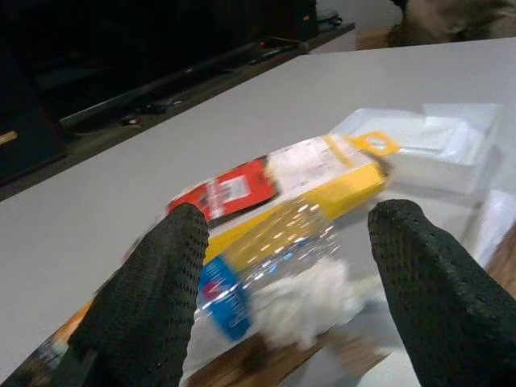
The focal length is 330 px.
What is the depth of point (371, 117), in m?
0.35
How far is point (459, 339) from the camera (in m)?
0.06
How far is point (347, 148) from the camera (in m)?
0.25
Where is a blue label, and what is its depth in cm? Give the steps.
Location: (221, 292)
Opposite edges: (209, 309), (242, 288)
Apparent size = √((242 − 209)² + (309 − 288)²) = 39 px
Actual size ≈ 2.0 cm
Depth = focal length × actual size / apparent size = 330 × 2.0 / 39 = 16.9 cm
